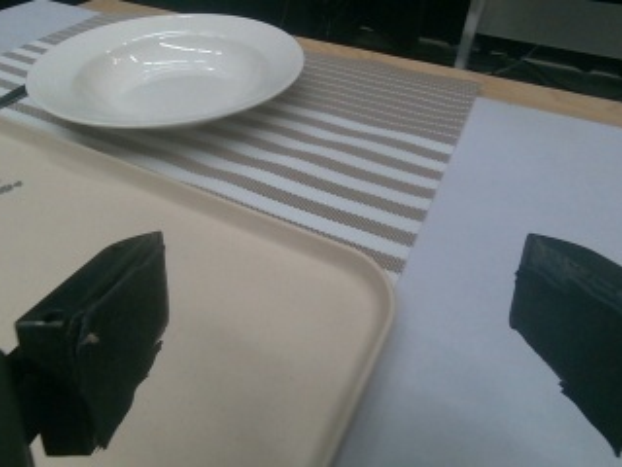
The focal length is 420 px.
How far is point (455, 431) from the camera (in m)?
0.167
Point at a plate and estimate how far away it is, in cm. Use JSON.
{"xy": [158, 72], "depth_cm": 38.0}
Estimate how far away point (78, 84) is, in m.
0.331
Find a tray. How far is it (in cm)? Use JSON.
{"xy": [10, 201], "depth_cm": 26.1}
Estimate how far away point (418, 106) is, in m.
0.355
